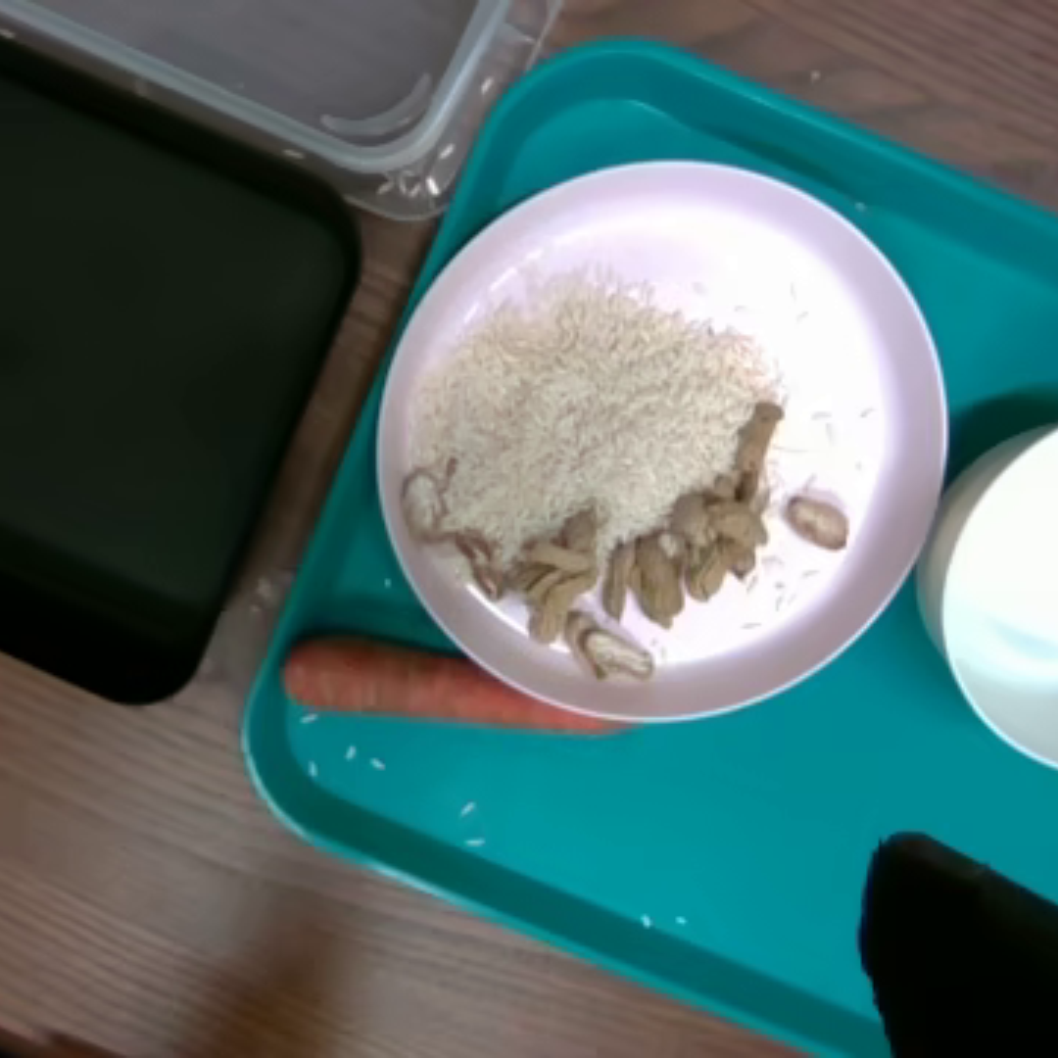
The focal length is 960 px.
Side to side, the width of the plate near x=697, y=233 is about 18.6 cm.
